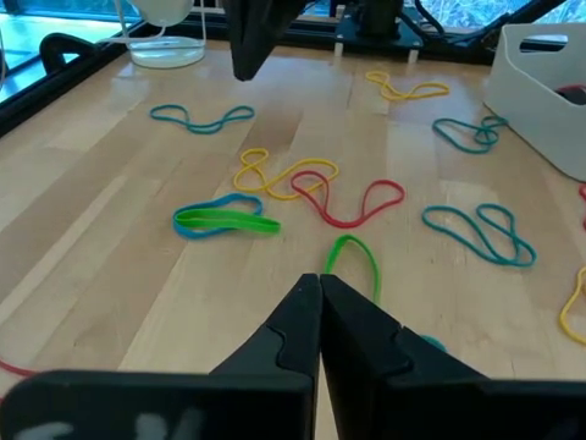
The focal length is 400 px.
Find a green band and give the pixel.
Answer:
(354, 262)

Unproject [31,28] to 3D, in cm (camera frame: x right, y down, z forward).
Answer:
(-215.8, -157.5, 312.0)

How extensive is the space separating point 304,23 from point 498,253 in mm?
497

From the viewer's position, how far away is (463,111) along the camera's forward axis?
1.528 ft

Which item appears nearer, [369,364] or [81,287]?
[369,364]

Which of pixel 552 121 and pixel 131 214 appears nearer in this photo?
pixel 131 214

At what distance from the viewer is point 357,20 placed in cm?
62.0

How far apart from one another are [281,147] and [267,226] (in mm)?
124

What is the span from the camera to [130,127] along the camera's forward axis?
408 millimetres

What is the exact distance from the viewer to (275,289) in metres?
0.26

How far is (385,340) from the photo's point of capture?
6.9 cm

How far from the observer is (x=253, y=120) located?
0.43 m

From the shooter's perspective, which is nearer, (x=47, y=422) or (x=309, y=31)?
(x=47, y=422)

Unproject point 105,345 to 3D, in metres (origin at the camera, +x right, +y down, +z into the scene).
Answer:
(-0.107, 0.072, 0.218)

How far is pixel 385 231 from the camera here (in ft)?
1.00

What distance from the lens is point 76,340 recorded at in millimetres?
219

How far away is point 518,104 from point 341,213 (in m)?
0.24

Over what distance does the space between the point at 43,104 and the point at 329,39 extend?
398mm
